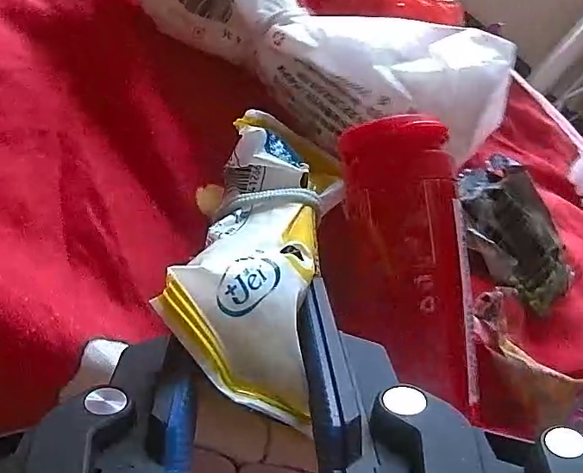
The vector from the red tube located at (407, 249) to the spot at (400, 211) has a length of 1.0 cm.
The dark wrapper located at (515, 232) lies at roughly 22.5 cm from the camera.
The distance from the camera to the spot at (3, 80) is 15.0 cm.
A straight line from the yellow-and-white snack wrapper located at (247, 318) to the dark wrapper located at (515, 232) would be 17.0 cm long.
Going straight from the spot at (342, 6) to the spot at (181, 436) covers 19.8 cm.
